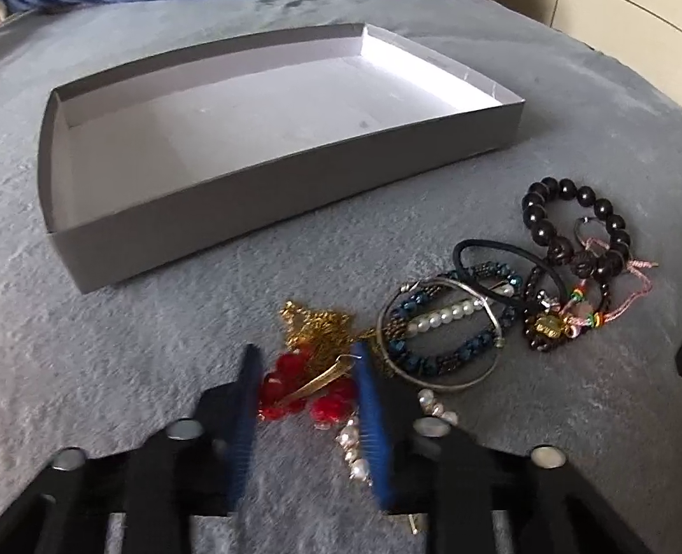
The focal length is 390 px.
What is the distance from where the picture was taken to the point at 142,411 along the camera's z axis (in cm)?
11.6

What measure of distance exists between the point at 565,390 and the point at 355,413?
0.087 meters

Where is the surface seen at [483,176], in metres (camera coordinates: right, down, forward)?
(0.089, -0.061, 0.226)

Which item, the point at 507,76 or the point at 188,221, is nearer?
the point at 188,221

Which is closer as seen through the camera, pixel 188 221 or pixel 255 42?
pixel 188 221

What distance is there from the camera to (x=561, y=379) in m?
0.138

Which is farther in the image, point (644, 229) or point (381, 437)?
point (644, 229)

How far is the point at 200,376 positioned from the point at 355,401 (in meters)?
0.054

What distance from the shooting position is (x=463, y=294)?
16.2 centimetres

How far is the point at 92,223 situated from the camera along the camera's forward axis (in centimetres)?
11.9

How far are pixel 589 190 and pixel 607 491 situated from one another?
0.612ft

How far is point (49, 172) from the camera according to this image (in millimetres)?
153

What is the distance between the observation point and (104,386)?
0.119 meters

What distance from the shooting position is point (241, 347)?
137 mm

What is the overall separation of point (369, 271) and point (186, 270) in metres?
0.079

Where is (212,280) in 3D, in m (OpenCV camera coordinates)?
(-0.053, 0.002, 0.155)

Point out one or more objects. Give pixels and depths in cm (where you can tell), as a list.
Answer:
- empty grey box (245, 194): 15.6 cm
- gold chain (319, 331)

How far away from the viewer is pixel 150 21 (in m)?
0.453
